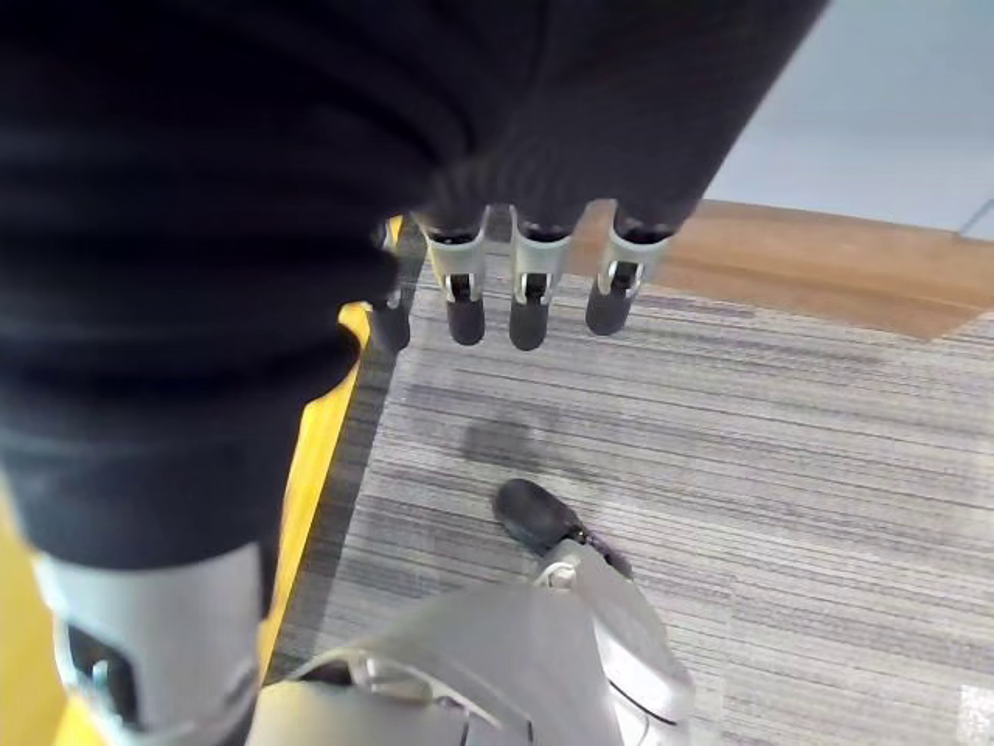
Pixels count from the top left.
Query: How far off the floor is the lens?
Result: 617 mm.
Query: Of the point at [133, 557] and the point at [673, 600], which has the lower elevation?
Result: The point at [673, 600].
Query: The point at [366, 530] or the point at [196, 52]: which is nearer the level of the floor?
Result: The point at [366, 530].
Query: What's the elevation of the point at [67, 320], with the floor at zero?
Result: 577 mm.
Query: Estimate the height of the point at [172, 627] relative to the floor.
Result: 551 mm.
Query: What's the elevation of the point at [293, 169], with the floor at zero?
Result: 573 mm.
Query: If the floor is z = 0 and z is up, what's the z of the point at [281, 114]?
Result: 577 mm.
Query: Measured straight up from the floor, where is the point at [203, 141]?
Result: 580 mm.
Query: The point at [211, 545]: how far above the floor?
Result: 554 mm.
